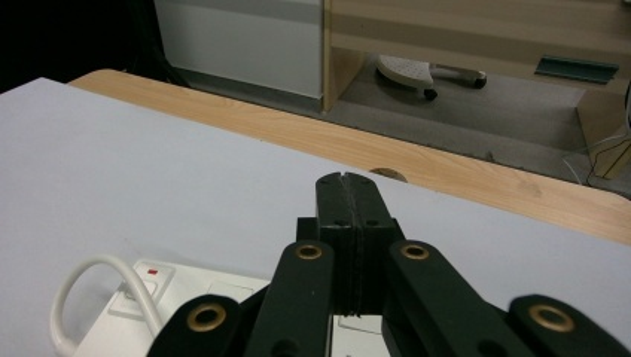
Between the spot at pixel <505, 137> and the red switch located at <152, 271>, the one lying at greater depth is the spot at pixel <505, 137>.
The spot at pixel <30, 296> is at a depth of 23.7 cm.
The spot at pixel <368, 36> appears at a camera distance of 133.3 cm.
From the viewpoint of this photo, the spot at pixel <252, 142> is 37.8 cm away.
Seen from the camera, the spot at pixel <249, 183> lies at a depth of 32.7 cm.
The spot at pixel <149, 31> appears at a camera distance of 126.8 cm.
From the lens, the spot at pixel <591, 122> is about 149.5 cm away.
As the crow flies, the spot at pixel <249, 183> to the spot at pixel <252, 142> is 7.0 cm.
